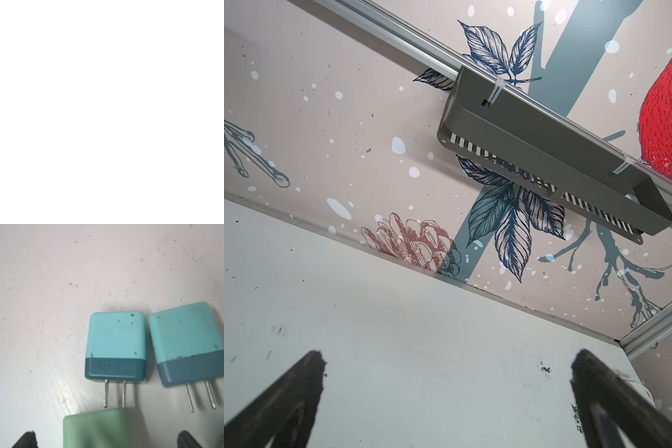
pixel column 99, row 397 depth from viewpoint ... 15.7 cm.
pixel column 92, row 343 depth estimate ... 14.0 cm.
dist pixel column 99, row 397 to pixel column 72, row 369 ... 3.1 cm.
